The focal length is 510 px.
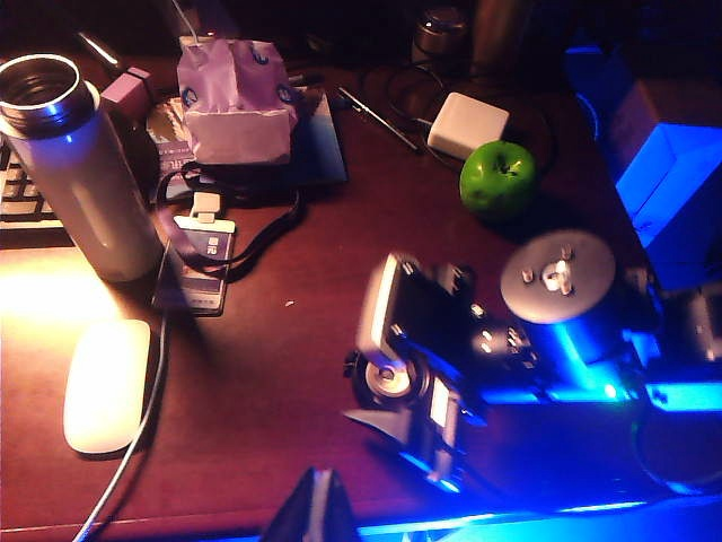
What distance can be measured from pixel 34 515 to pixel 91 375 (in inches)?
4.16

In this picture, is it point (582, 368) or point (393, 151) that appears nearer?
point (582, 368)

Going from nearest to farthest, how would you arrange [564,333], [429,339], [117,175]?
[564,333] < [429,339] < [117,175]

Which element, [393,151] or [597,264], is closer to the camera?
[597,264]

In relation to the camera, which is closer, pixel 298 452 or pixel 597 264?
pixel 597 264

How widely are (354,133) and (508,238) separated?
8.80 inches

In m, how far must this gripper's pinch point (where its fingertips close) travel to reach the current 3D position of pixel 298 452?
0.34

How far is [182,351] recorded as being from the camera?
1.478 feet

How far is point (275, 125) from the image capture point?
1.672 feet

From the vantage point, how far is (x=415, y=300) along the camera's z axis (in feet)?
1.08

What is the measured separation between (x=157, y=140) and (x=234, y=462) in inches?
14.31

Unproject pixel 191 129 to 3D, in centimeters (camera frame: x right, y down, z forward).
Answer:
(-17.5, -13.9, 50.0)

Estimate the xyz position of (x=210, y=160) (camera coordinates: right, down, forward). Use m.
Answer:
(-0.165, -0.114, 0.527)

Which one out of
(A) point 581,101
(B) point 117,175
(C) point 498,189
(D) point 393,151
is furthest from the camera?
(A) point 581,101

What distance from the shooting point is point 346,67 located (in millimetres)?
685

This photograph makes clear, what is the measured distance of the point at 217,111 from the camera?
1.606 feet

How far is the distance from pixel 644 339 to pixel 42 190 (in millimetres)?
411

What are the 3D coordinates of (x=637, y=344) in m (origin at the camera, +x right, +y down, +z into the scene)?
(0.145, 0.039, 0.279)

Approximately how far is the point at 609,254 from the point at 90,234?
0.38 meters

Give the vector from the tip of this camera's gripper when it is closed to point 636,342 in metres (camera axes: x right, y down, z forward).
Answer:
(0.153, 0.000, 0.183)

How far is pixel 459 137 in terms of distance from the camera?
0.58m

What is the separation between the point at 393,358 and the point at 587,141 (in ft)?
1.54

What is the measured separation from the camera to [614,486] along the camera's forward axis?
420mm

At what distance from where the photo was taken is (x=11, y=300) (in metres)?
0.46

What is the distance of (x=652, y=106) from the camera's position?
2.118ft

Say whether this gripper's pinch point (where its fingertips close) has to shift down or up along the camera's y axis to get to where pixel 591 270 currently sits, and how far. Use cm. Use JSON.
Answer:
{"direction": "up", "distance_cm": 3.9}

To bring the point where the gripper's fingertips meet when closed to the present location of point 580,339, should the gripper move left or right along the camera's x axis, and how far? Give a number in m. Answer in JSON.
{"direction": "right", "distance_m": 0.118}
